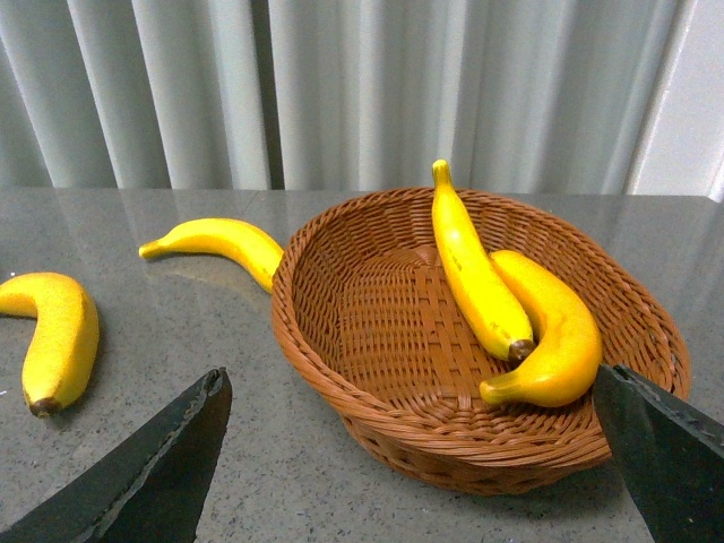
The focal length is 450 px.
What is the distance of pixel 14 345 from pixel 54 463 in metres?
0.141

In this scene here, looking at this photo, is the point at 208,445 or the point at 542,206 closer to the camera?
the point at 208,445

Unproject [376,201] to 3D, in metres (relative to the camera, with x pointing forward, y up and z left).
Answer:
(0.447, 0.075, -0.013)

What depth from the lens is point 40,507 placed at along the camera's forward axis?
61mm

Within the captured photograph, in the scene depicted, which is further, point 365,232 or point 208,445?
point 365,232

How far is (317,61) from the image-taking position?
0.608 meters

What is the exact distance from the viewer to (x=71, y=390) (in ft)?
0.940

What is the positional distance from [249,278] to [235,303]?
0.042 metres

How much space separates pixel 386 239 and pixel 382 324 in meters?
0.128

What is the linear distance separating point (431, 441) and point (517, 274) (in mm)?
194

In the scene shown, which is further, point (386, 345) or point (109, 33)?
point (109, 33)

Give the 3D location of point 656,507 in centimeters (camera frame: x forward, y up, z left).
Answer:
(8.2, -4.2, -5.4)

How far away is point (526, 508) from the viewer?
0.240 m

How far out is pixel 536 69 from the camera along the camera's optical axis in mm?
606

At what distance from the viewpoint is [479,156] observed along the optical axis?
681 mm

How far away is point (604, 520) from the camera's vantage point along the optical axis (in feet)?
0.769

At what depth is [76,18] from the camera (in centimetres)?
56.7

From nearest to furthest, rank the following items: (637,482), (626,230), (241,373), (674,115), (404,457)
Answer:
(637,482) < (404,457) < (241,373) < (626,230) < (674,115)

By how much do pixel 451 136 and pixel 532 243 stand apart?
280 mm

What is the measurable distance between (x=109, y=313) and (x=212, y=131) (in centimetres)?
37.3

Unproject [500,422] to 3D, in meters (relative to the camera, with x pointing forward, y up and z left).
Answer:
(0.273, -0.088, -0.084)

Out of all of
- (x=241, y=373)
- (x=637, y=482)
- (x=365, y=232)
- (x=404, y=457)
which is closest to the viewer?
(x=637, y=482)

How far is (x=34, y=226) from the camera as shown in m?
0.547
